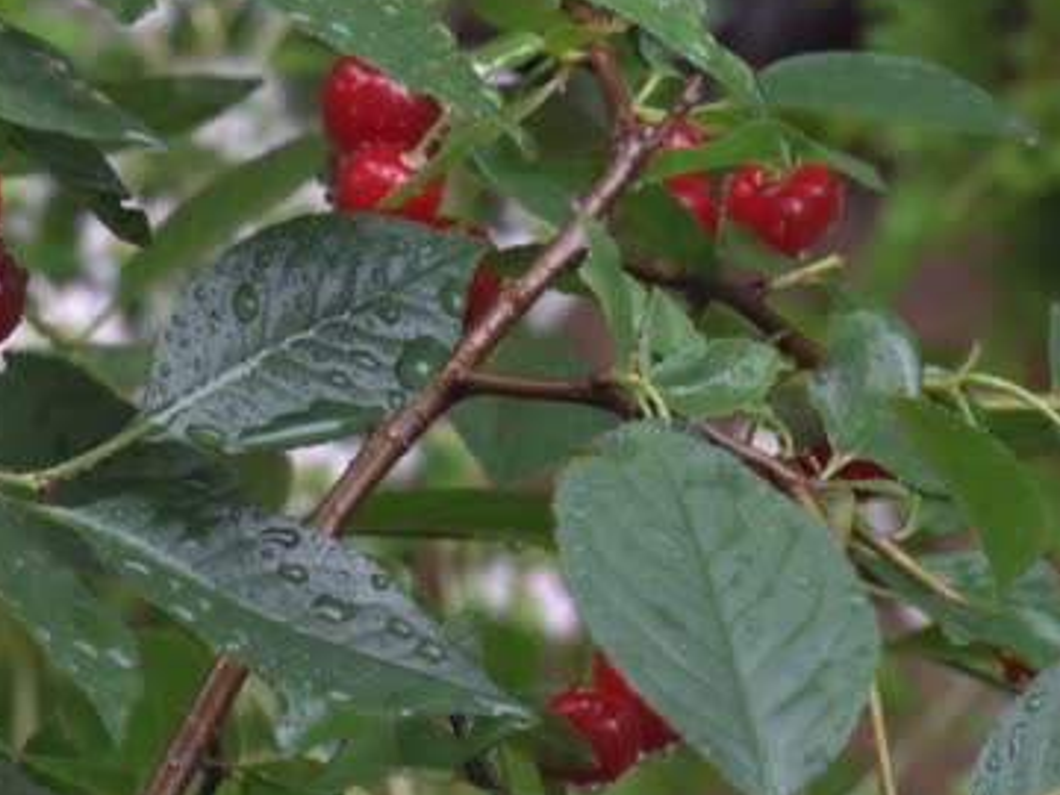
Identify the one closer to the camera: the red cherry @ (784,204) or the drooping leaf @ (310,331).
It's the drooping leaf.
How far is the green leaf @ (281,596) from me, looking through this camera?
I'd estimate 21 inches.
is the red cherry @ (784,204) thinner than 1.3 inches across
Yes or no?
yes
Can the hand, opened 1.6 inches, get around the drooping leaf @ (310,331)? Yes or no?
yes
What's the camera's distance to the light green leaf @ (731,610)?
It's roughly 20 inches from the lens.
